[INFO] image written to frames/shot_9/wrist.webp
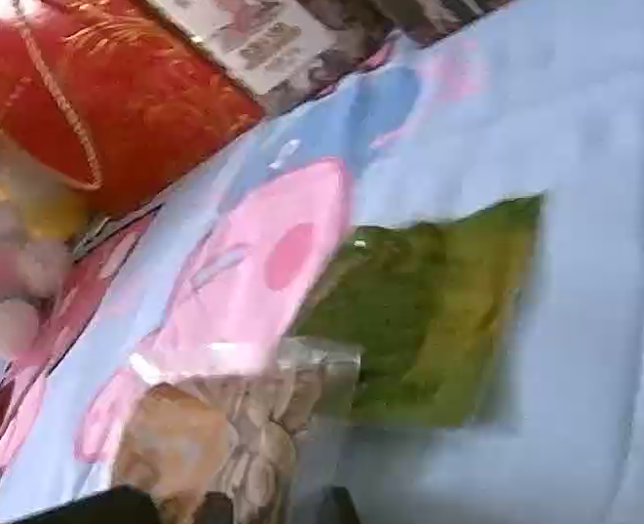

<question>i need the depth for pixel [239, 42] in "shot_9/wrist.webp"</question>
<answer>377 mm</answer>
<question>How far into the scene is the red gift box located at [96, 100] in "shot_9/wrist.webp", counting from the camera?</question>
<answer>461 mm</answer>
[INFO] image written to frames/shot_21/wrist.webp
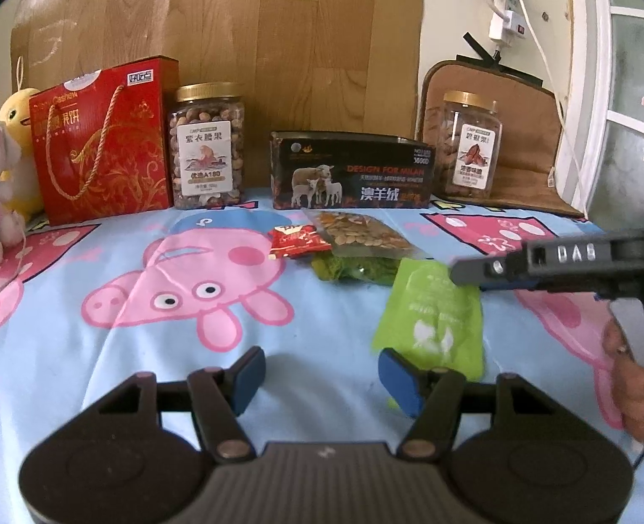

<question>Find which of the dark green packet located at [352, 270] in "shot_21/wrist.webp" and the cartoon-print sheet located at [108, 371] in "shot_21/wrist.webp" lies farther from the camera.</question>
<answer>The dark green packet</answer>
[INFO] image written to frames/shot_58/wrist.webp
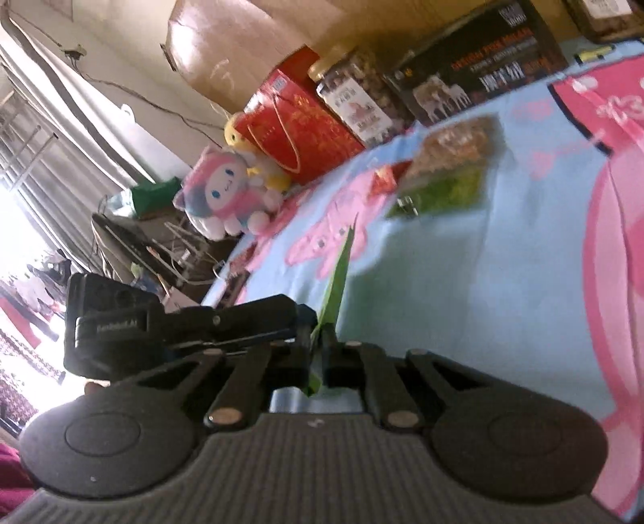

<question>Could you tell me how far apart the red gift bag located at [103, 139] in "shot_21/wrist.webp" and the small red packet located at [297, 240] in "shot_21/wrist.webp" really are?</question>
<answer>286 mm</answer>
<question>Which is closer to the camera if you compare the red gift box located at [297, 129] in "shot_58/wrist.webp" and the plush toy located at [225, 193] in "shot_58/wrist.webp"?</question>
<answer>The red gift box</answer>
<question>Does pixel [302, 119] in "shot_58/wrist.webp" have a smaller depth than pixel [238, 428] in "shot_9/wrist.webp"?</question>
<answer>No</answer>
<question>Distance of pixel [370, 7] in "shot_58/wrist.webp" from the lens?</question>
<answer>339 mm</answer>
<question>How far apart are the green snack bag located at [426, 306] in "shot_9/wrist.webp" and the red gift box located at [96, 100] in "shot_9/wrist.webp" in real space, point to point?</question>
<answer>349 mm</answer>
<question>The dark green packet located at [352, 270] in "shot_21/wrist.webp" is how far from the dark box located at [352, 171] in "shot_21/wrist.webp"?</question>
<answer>171 mm</answer>
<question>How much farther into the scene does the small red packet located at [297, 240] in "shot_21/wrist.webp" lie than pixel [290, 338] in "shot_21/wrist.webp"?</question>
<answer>64 mm</answer>
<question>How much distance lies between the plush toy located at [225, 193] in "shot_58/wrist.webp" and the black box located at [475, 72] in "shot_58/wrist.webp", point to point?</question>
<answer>478 mm</answer>
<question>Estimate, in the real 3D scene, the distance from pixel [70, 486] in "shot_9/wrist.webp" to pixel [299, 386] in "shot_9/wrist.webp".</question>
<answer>186 mm</answer>
